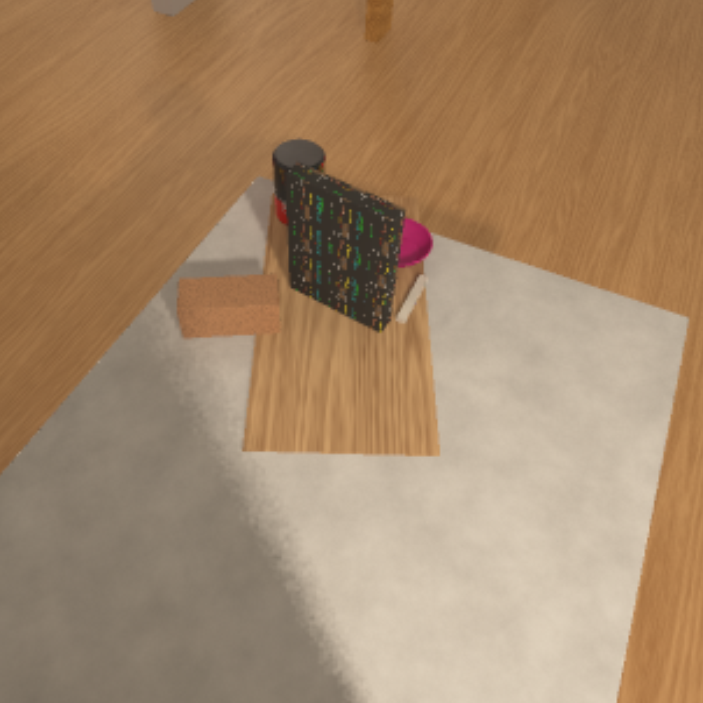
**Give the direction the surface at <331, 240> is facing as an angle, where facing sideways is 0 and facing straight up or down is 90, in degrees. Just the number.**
0

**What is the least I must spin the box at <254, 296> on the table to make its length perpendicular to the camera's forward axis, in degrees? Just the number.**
6

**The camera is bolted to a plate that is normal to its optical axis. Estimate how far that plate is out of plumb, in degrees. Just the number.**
53

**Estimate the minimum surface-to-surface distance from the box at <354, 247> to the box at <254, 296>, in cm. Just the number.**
2.9

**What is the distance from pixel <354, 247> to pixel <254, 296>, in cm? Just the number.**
14.4

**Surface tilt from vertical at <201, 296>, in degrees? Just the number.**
89

